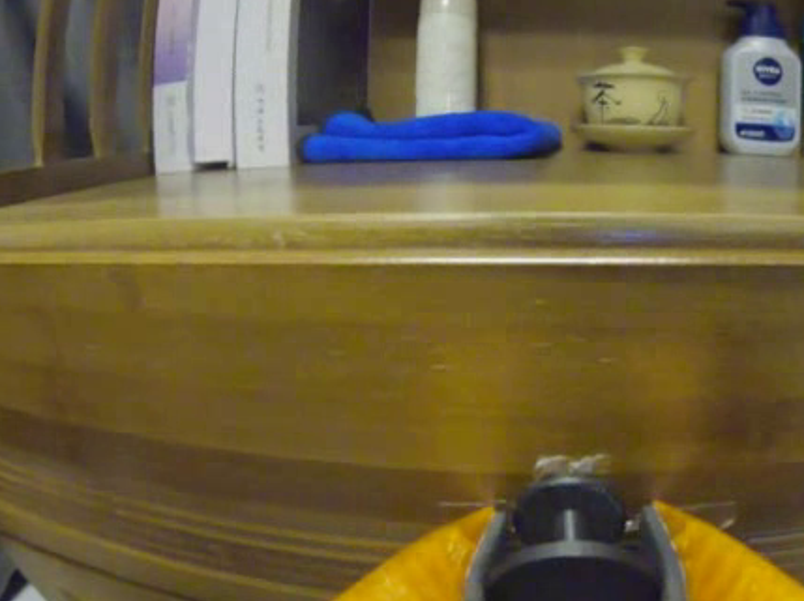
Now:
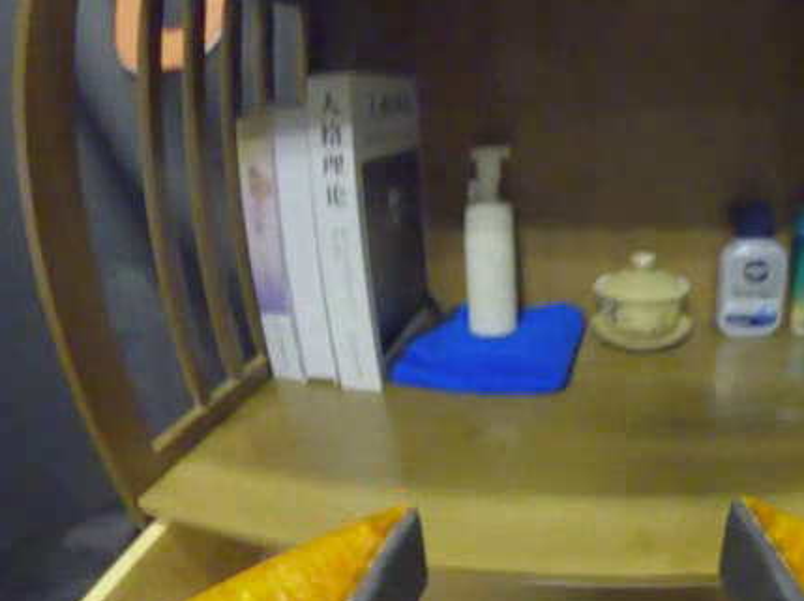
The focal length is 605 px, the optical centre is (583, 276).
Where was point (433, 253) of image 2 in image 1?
[378, 62]
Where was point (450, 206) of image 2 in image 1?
[404, 0]
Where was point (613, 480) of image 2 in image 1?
[631, 188]
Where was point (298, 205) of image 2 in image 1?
out of view
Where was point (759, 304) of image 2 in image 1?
[775, 112]
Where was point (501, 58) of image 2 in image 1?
out of view
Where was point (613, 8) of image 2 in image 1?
out of view
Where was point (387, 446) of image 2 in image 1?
[270, 185]
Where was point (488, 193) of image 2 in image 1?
out of view
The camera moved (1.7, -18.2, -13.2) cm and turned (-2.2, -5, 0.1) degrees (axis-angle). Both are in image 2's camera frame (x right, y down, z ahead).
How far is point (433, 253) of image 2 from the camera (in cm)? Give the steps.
Same point in image 1: (378, 62)
Lens distortion: too large to triangulate
Depth by eye ≈ 57.6 cm
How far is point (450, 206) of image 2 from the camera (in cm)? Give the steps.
Same point in image 1: (404, 0)
Lens distortion: too large to triangulate
Depth by eye ≈ 56.2 cm
